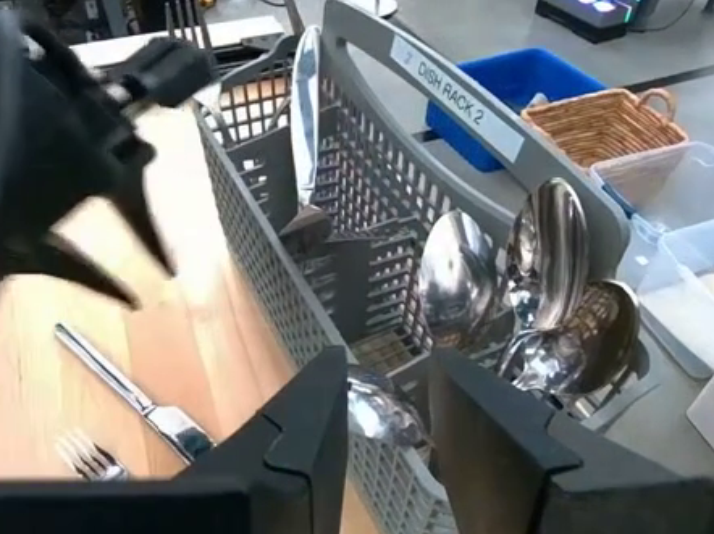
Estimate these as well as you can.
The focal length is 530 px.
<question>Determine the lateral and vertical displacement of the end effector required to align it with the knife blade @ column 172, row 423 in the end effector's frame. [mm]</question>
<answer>It's 119 mm left and 150 mm down in the gripper's frame.</answer>
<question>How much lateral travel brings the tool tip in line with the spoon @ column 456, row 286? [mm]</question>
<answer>That's 36 mm right.</answer>
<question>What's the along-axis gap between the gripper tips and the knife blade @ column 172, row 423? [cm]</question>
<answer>The knife blade @ column 172, row 423: 19.1 cm.</answer>
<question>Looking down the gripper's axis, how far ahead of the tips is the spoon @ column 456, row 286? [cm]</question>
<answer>10.1 cm along the approach axis.</answer>
